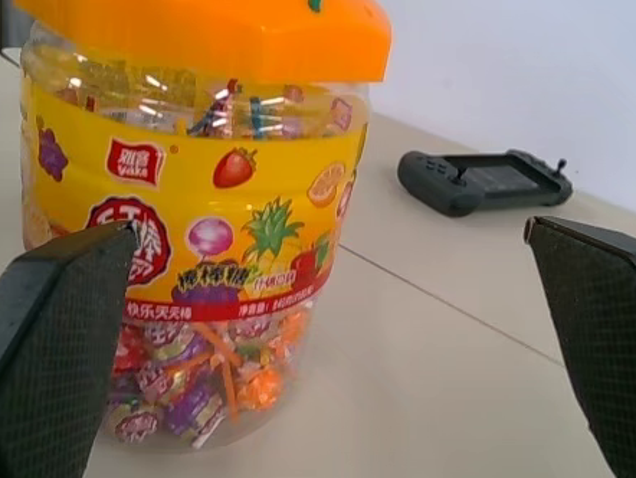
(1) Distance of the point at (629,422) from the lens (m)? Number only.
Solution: 0.073
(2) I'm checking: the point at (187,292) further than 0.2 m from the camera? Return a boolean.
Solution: False
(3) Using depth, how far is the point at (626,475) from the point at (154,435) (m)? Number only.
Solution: 0.181
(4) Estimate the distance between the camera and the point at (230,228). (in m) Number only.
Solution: 0.162
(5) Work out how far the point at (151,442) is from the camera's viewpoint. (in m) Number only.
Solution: 0.217
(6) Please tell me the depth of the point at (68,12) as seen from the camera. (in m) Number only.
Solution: 0.133
